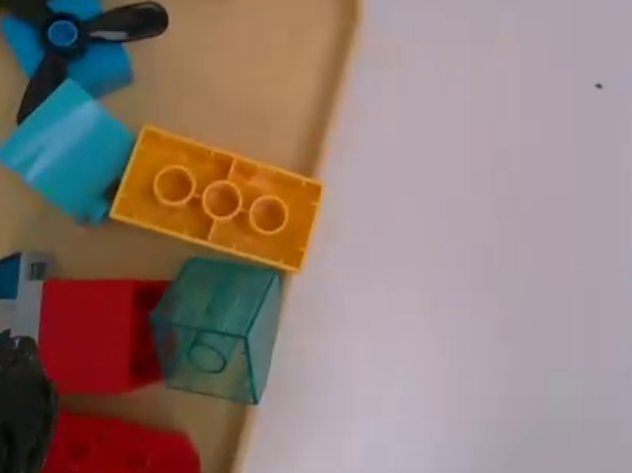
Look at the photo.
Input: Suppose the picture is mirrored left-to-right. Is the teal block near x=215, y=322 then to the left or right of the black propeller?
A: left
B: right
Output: A
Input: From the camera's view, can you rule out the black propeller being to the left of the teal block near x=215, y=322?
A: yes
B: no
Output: B
